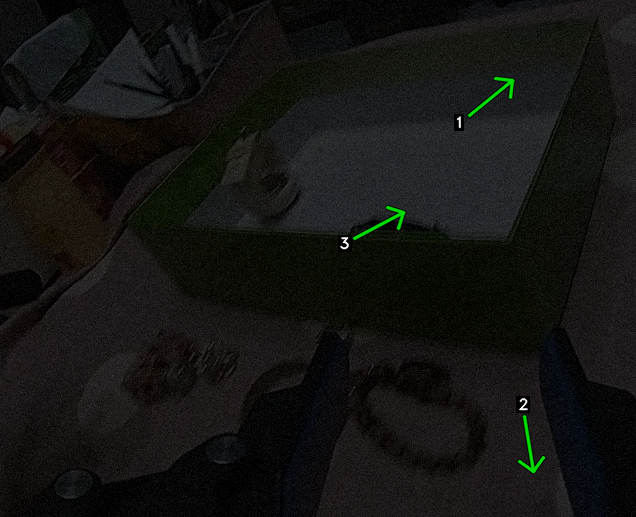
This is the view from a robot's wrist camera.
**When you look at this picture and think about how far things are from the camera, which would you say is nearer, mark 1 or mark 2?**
Mark 2

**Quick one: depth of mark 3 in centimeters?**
35 cm

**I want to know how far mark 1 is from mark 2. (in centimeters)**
27 cm

